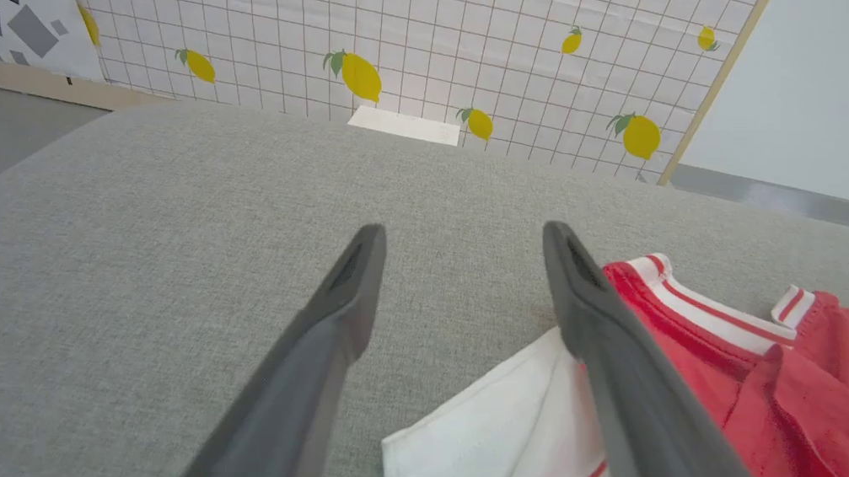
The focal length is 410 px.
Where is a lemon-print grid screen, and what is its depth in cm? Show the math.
Location: (416, 29)
Edge pixels: (98, 51), (740, 51)
Apparent size = 740 − 98 = 642 px
Physical size ≈ 128.7 cm
Distance from the camera = focal length × physical size ÷ apparent size = 410 × 128.7 ÷ 642 = 82.2 cm
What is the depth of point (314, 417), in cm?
6.6
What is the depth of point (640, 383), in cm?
6.1
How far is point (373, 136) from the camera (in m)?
0.364
